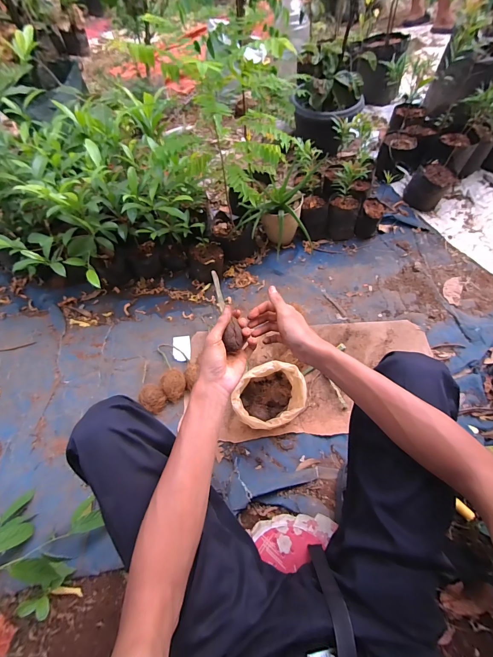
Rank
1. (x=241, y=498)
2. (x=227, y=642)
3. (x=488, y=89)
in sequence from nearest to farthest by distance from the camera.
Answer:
(x=227, y=642), (x=241, y=498), (x=488, y=89)

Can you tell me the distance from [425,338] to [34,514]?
1.232 meters

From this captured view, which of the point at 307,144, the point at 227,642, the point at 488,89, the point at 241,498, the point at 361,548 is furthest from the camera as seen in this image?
the point at 488,89

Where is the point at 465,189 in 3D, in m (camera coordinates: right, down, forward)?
(1.033, -0.658, 1.410)

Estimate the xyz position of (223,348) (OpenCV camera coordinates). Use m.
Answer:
(-0.035, 0.030, 0.458)

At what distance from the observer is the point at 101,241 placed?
1035 millimetres

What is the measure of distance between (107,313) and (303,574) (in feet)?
3.350

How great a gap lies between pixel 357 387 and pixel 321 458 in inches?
18.55

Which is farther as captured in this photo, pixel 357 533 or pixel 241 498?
pixel 241 498

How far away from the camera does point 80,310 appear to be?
1155 mm

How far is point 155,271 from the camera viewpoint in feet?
3.904

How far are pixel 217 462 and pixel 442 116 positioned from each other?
1843 millimetres

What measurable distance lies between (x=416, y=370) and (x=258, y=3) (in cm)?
100.7

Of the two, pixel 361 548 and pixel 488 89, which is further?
pixel 488 89

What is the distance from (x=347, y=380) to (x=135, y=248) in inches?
40.09

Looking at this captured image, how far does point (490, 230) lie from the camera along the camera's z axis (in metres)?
1.292

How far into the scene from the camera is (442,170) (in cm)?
122.3

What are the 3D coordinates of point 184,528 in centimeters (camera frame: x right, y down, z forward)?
(-7.6, 24.8, 37.0)

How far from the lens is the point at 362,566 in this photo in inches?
16.66

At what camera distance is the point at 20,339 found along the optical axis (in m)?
1.092

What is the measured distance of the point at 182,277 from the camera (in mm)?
1227

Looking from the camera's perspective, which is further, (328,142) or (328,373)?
(328,142)

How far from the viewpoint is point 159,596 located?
0.328 meters
